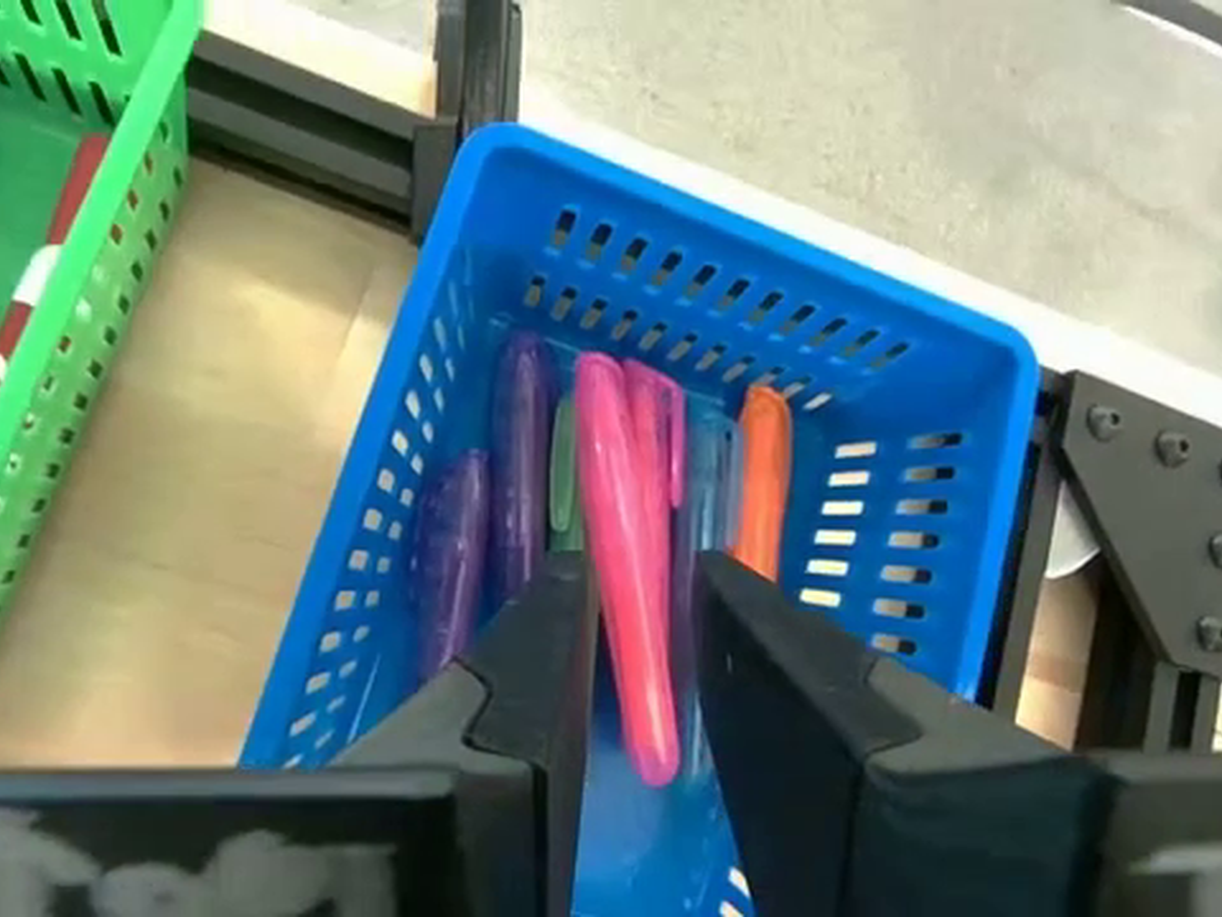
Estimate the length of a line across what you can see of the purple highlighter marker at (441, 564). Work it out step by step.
Actual size ≈ 1.3 cm
Endpoints: (417, 563), (481, 567)
Size in the image = √((481 − 417)² + (567 − 563)²) = 64 px
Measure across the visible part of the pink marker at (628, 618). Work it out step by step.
Actual size ≈ 7.7 cm
Endpoints: (628, 380), (628, 752)
Size in the image = 752 − 380 = 372 px
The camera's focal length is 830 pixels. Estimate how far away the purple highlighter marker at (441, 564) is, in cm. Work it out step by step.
Depth = focal length × actual size / size in the image = 830 × 1.3 / 64 = 16.9 cm
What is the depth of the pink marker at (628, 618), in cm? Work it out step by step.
Depth = focal length × actual size / size in the image = 830 × 7.7 / 372 = 17.2 cm
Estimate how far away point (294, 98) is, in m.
0.170
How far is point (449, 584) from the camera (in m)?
0.163
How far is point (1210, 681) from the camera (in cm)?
20.1
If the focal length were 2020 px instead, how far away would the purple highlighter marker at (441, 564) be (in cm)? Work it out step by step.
Depth = focal length × actual size / size in the image = 2020 × 1.3 / 64 = 41.0 cm
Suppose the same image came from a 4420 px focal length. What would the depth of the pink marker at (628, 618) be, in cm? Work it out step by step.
Depth = focal length × actual size / size in the image = 4420 × 7.7 / 372 = 91.5 cm
